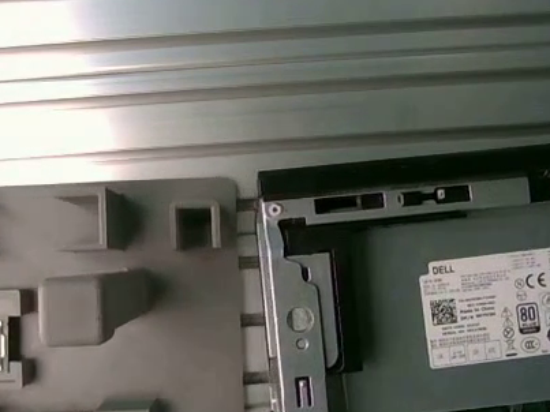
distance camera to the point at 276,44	38.8 centimeters
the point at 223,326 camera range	36.4 centimeters
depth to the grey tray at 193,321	36.3 centimeters
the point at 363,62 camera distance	39.0 centimeters
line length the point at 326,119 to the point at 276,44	6.5 centimeters
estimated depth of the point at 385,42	39.1 centimeters
